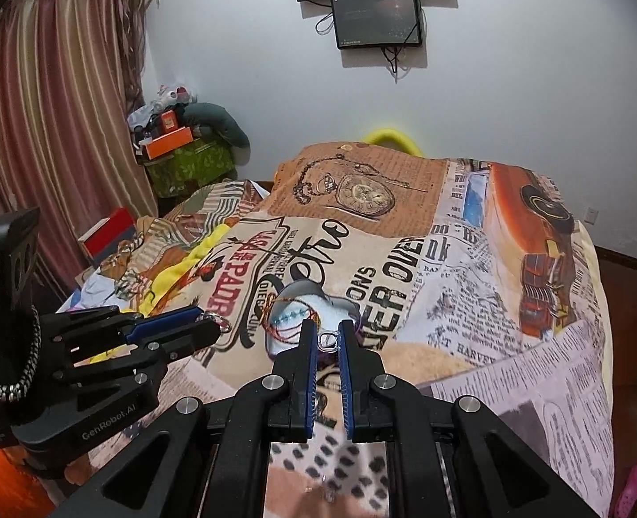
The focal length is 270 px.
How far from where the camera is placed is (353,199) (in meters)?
0.56

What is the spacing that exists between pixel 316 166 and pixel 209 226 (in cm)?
53.4

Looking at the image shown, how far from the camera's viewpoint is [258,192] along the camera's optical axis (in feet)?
3.27

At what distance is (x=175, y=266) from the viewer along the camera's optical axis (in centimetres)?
51.9

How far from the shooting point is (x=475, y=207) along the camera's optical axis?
54.3cm

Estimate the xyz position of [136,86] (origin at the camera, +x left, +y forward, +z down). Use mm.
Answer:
(1366, 1402, -1292)

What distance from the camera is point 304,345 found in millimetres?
98

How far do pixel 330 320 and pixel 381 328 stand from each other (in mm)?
59

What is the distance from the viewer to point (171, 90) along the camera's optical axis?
1342 millimetres

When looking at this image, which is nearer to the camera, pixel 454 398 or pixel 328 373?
pixel 454 398

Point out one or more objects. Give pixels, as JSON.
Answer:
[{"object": "small ring", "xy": [328, 340]}]

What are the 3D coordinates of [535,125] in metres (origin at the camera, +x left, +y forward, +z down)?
(-1.013, 0.859, -0.631)

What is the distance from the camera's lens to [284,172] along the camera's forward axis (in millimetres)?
656

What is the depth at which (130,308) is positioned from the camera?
0.62 meters

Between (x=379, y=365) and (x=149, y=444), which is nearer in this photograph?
(x=149, y=444)

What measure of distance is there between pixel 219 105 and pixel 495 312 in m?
1.84

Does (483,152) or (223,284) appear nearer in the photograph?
(223,284)

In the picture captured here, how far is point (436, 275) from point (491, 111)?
112.8cm
